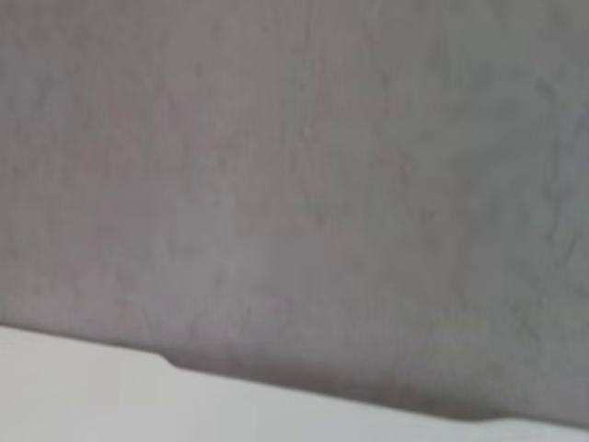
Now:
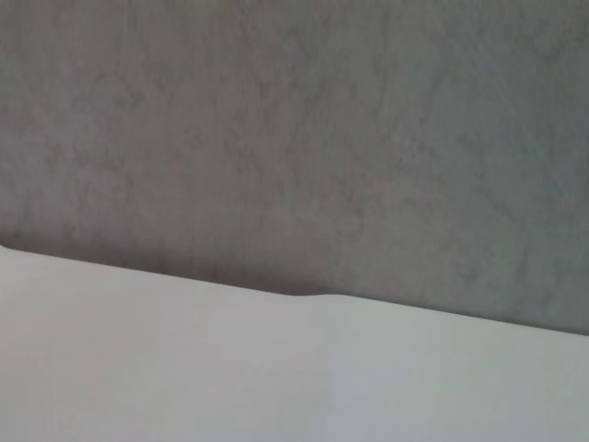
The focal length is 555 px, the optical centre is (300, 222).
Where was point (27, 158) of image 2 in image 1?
[195, 289]
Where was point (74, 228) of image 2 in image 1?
[237, 353]
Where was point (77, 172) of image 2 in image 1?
[242, 301]
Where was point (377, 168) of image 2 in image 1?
[551, 297]
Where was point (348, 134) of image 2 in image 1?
[516, 264]
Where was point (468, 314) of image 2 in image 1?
out of view
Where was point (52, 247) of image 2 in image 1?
[217, 369]
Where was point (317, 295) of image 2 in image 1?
[486, 424]
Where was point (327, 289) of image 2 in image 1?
[497, 418]
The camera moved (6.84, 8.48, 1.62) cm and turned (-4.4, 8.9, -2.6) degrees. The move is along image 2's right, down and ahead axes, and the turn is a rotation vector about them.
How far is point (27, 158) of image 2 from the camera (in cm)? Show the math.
In image 1: (195, 289)
Lens distortion: small
With the camera's turn undone = (195, 289) rotated by (4.4, -8.9, 2.6) degrees = (101, 241)
Parallax in y = 241 − 158 = 83 px
Pixels from centre = 241 − 222 = 19 px
Depth = (focal length × move down − pixels from centre × move ahead) ÷ parallax = (555 × 8.48 − 19 × 1.62) ÷ 83 = (4706.4 − 30.78) ÷ 83 = 4675.62 ÷ 83 = 56.3 cm
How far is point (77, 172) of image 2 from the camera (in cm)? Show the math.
In image 1: (242, 301)
Lens distortion: small
With the camera's turn undone = (242, 301) rotated by (4.4, -8.9, 2.6) degrees = (151, 255)
Parallax in y = 255 − 172 = 83 px
Pixels from centre = 255 − 222 = 33 px
Depth = (focal length × move down − pixels from centre × move ahead) ÷ parallax = (555 × 8.48 − 33 × 1.62) ÷ 83 = (4706.4 − 53.46) ÷ 83 = 4652.94 ÷ 83 = 56.1 cm
